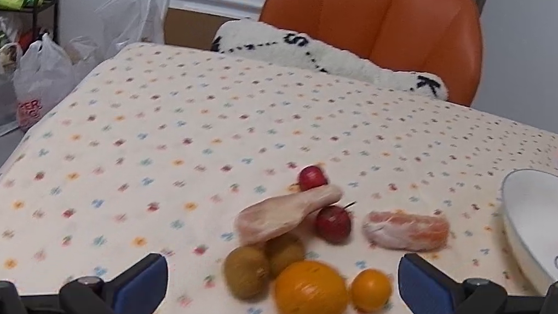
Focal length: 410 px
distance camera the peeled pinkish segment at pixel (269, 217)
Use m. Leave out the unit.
0.221
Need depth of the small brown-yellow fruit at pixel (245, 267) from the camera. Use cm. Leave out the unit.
20.9
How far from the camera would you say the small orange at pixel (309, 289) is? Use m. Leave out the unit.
0.196
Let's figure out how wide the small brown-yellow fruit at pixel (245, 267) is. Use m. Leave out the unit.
0.024
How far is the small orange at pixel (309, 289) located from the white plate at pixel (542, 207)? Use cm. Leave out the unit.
28.7
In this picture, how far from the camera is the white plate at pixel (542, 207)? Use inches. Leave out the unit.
13.6
